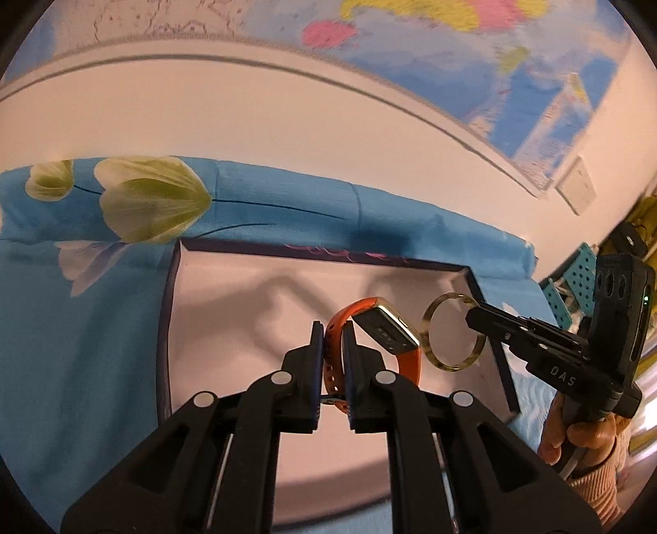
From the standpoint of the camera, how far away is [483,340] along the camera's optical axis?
0.555 ft

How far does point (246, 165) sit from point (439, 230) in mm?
246

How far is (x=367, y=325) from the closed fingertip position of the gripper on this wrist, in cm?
2.2

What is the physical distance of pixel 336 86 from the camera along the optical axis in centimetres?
16.8

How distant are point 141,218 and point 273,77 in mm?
171

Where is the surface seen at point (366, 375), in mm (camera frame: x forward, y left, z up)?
(80, -12, -38)

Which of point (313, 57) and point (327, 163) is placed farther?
point (327, 163)

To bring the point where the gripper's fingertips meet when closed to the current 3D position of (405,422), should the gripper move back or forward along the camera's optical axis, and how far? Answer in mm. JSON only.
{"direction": "back", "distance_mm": 75}

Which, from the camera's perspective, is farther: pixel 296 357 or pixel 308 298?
pixel 308 298

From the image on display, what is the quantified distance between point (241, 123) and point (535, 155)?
1.247 feet

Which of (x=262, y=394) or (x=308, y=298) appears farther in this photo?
(x=308, y=298)

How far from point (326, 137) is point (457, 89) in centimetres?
13.9

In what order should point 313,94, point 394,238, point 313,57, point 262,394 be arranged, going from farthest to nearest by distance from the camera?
point 394,238, point 313,94, point 313,57, point 262,394

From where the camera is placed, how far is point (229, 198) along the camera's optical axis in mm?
209

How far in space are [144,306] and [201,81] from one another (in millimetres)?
172

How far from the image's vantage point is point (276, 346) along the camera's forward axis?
0.545 ft

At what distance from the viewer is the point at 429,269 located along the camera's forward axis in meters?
0.251

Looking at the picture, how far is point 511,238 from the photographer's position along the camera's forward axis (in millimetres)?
394

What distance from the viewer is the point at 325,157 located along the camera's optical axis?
22.5 cm

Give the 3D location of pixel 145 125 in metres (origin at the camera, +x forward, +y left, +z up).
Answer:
(0.147, 0.158, 0.118)

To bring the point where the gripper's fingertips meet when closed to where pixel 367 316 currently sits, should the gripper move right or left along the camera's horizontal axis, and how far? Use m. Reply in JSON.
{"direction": "right", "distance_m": 0.020}

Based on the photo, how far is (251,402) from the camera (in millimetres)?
65

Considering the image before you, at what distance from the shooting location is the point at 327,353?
0.360 feet

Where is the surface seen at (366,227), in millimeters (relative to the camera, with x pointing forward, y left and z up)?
(267, -38, 39)

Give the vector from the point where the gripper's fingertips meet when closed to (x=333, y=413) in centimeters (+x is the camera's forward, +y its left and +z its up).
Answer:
(2.2, -0.2, -6.7)

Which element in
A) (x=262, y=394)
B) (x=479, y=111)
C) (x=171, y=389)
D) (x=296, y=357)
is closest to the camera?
(x=262, y=394)

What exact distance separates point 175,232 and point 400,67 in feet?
0.823
